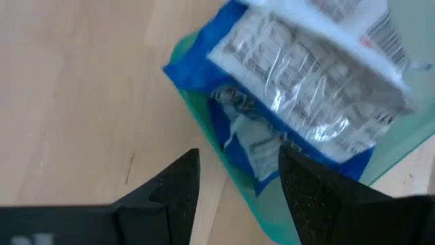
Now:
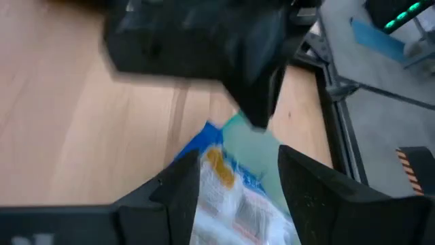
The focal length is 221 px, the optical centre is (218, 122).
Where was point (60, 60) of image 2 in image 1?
out of view
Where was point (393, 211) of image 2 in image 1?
on the gripper
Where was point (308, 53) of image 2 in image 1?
out of view
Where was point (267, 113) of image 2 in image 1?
moved
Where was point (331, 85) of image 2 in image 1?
out of view
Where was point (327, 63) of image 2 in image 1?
out of view
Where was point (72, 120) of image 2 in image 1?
out of view
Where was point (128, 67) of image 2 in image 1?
moved
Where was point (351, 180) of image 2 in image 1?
on the gripper
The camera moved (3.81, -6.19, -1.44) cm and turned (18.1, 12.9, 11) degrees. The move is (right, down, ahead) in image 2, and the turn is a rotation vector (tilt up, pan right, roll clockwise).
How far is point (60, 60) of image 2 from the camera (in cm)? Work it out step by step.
Match in image 1: out of view, so can't triangulate
Depth ≈ 22.7 cm
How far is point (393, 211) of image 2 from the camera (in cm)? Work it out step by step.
Match in image 1: it moves with the camera, so can't triangulate
Depth ≈ 4.4 cm
